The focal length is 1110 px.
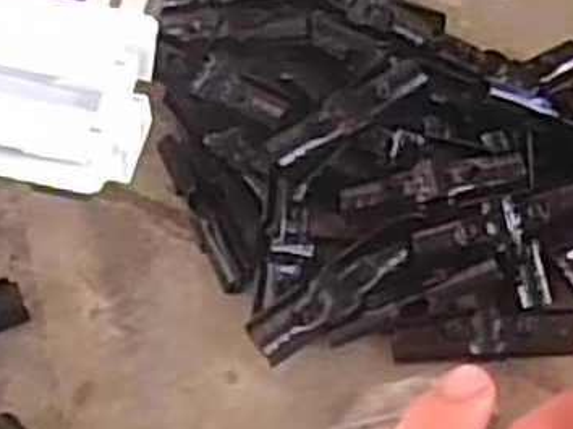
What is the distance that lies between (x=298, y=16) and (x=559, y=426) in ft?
2.13

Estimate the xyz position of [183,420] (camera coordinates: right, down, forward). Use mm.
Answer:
(-70, 141, 781)

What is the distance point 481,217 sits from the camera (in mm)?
789

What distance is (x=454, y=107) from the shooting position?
0.83m

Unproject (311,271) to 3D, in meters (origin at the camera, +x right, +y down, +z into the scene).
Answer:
(0.018, 0.040, 0.801)

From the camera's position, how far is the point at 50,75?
68.7 cm

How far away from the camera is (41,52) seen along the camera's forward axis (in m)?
0.69

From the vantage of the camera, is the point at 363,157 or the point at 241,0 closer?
the point at 363,157

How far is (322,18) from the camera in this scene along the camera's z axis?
0.91 metres

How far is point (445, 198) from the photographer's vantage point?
78.2 cm

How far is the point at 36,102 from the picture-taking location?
682 mm

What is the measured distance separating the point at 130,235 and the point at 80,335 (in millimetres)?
85

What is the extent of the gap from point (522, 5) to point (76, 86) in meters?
0.46

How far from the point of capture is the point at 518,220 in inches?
31.03

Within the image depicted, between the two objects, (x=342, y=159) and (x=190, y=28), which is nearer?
(x=342, y=159)

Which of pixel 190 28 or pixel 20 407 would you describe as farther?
pixel 190 28

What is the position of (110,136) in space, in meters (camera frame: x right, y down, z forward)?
(-0.104, -0.046, 0.666)

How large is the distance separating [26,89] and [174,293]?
20.5cm

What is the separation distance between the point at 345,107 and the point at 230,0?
0.18 metres

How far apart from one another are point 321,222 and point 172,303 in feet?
0.41

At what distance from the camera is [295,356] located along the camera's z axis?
2.592 ft
